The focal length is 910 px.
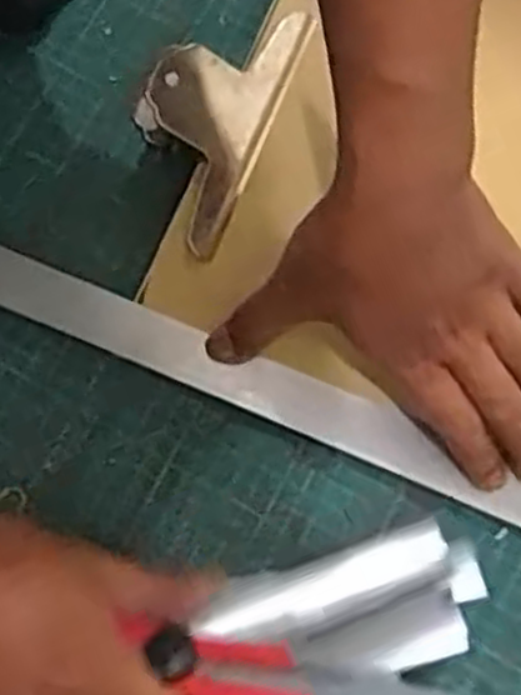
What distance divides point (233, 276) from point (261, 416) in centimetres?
7.0

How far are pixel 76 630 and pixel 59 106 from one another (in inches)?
10.12

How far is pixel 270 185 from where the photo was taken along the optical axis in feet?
1.504

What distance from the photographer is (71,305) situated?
443 mm

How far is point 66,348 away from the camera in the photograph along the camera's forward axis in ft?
1.447

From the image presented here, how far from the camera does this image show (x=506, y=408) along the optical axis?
41.5cm

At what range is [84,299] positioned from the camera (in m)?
0.444

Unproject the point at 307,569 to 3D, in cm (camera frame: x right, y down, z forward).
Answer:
(2.0, 9.8, 43.4)

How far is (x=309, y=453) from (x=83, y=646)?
14.0cm

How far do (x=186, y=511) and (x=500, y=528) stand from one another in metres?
0.145

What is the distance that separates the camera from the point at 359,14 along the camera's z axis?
0.315 metres

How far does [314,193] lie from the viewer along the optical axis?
0.457 meters

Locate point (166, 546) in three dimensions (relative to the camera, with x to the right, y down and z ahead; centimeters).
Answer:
(-4.5, 9.1, 43.5)

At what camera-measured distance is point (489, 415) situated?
41.3 centimetres

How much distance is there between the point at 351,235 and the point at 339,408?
114 mm

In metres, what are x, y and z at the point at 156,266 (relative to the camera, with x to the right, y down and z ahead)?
(-0.052, -0.041, 0.448)

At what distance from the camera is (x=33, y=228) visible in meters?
0.450

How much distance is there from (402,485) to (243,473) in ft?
0.244
